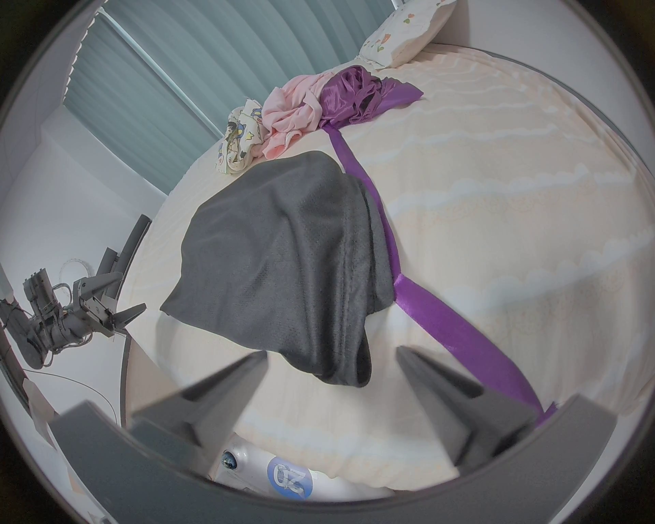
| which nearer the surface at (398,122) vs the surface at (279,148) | surface at (398,122) |
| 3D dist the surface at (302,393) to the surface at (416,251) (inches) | 4.6 |
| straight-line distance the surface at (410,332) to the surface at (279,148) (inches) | 13.3 |
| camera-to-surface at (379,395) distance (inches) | 3.2 |
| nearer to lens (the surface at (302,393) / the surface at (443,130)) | surface at (302,393) |
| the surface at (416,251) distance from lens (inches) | 4.1 |
